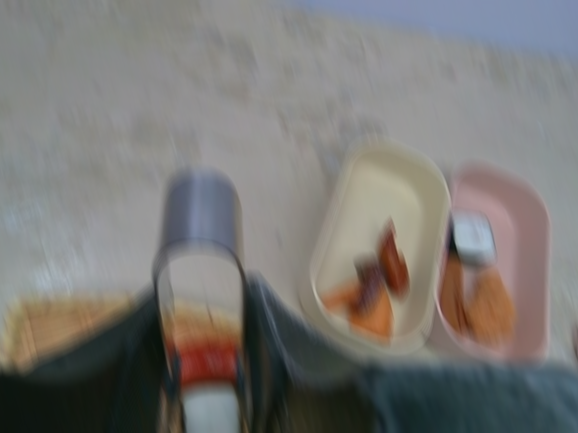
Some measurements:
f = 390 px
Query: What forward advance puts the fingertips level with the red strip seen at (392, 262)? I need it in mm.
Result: 120
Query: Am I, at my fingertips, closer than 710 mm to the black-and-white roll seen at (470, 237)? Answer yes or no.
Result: yes
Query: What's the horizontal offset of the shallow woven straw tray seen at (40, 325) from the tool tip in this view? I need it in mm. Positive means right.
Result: -123
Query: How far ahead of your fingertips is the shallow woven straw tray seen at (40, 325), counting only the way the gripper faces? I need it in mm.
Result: 41
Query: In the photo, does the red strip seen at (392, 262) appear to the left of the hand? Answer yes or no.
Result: no
